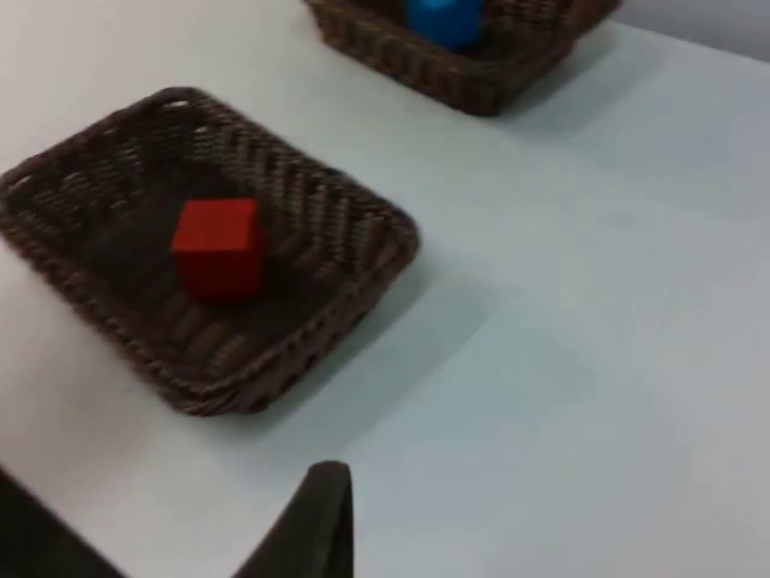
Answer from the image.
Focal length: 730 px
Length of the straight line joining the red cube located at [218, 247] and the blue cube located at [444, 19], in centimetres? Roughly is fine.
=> ~33 centimeters
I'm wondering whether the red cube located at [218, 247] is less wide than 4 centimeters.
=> no
